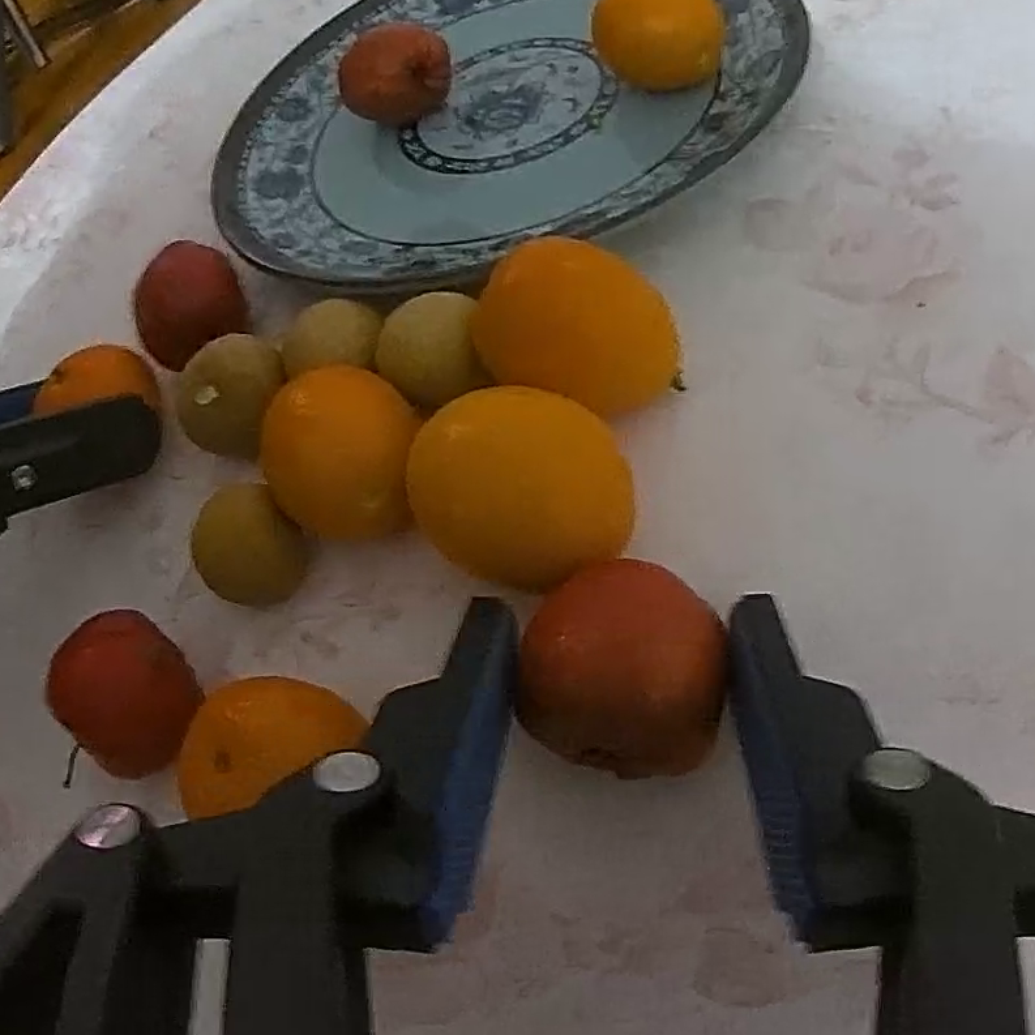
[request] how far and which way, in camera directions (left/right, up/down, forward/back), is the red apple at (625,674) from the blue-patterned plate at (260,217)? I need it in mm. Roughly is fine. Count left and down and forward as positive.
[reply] [-100, 89, -98]
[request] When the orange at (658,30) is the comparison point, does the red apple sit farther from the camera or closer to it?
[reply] closer
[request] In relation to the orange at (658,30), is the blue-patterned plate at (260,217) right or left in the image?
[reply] left
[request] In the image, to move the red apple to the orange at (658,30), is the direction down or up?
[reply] up
